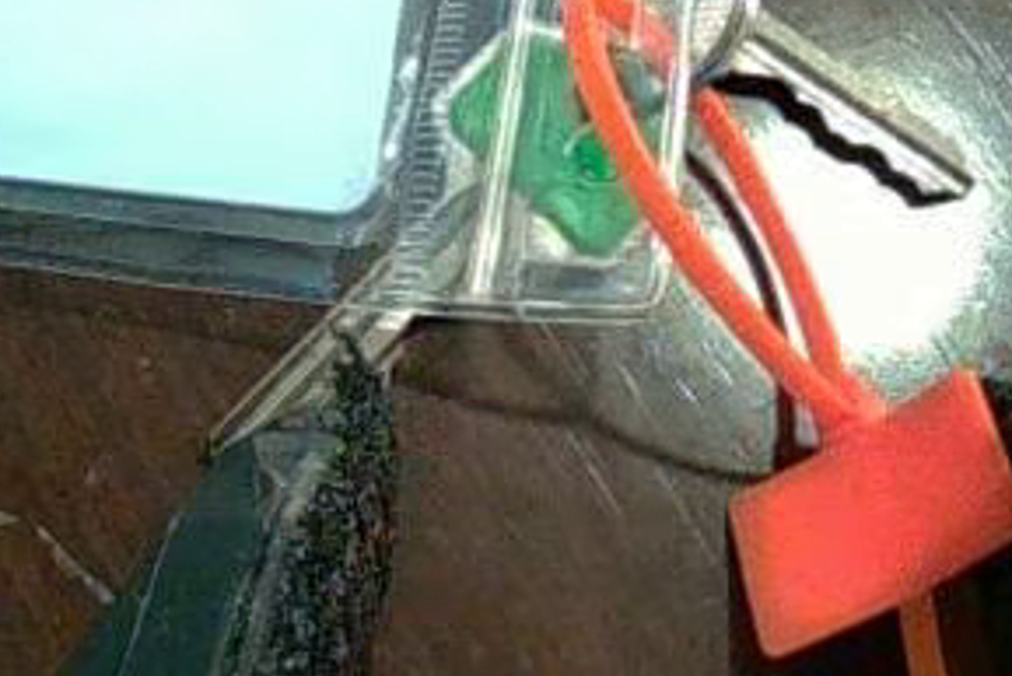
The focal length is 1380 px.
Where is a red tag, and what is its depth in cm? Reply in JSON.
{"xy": [915, 495], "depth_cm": 10.4}
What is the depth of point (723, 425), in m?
0.121
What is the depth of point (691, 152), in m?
0.129
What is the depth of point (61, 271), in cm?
11.8
